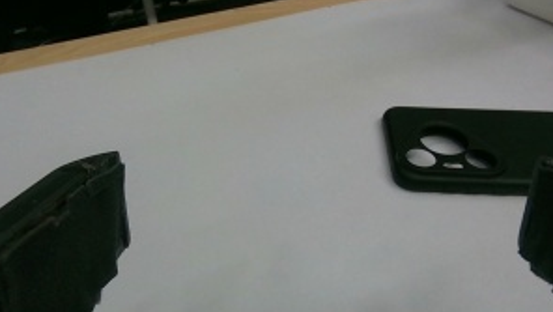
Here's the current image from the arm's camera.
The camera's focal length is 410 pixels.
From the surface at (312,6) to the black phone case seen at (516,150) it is 13.4 inches.
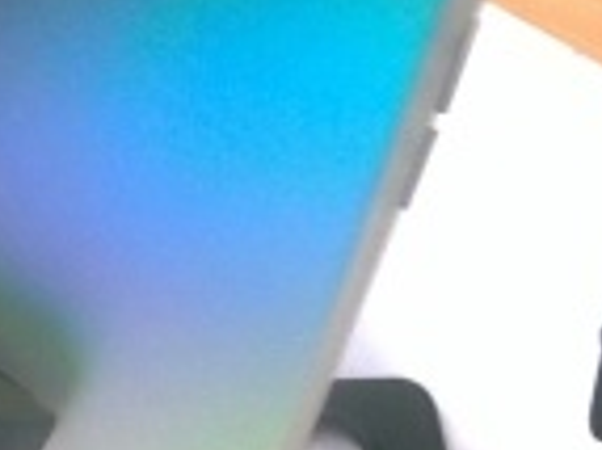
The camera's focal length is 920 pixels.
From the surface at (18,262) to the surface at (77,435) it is 1.6 inches.
